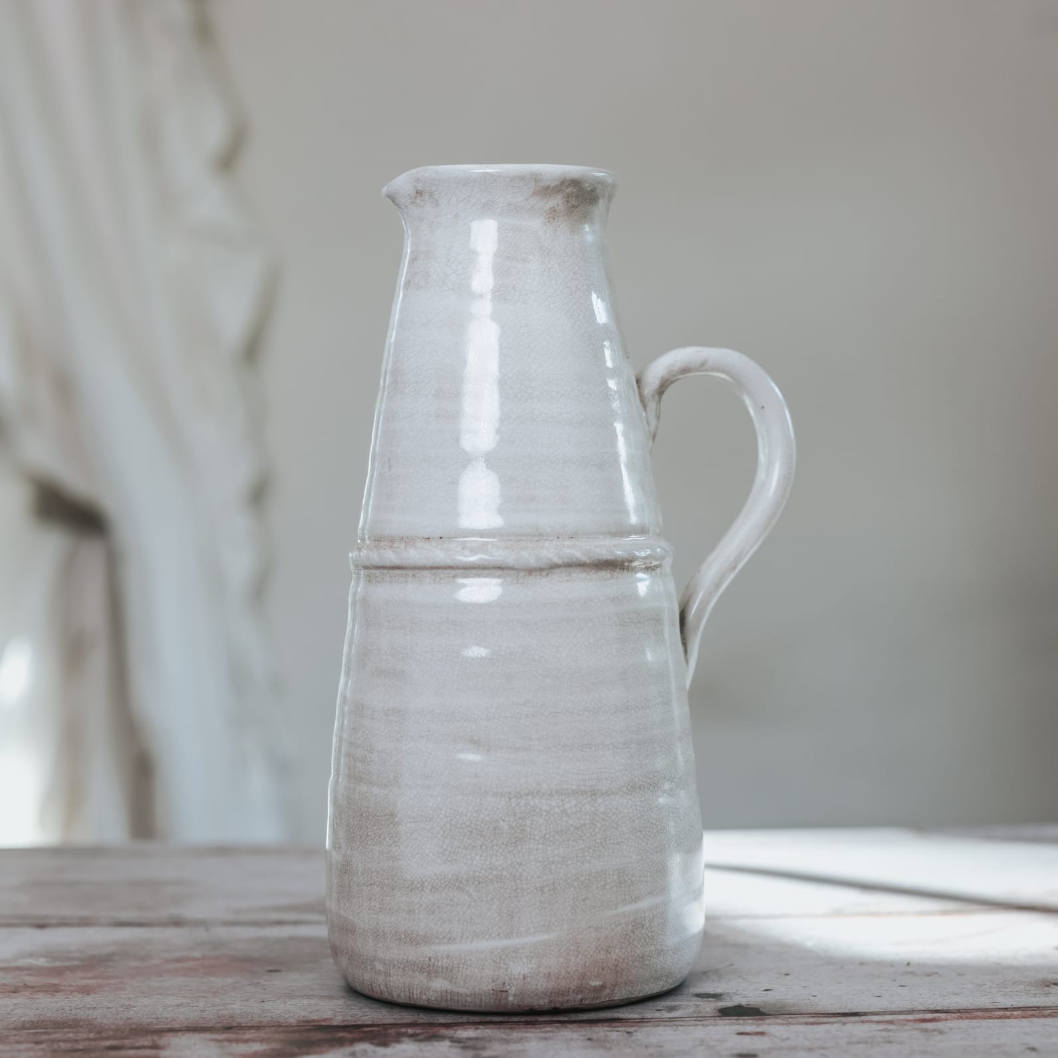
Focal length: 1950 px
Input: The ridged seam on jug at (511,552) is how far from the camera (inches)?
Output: about 27.4 in
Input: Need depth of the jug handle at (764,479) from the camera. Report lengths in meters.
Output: about 0.751 m
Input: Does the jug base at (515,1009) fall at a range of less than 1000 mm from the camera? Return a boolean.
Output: true
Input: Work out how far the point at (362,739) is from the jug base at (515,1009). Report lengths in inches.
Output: about 4.4 in
